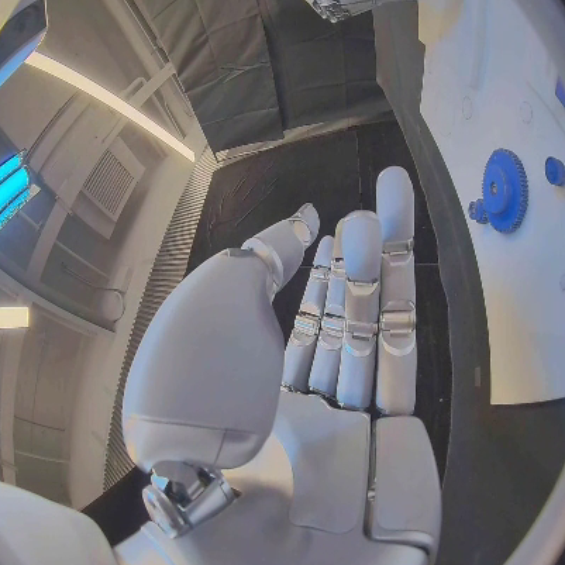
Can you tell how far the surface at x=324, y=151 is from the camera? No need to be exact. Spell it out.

One hundred four centimetres.

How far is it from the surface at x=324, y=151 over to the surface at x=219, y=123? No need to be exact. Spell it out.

Seventy-nine centimetres.

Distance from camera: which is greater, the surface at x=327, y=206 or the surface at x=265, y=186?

The surface at x=265, y=186.

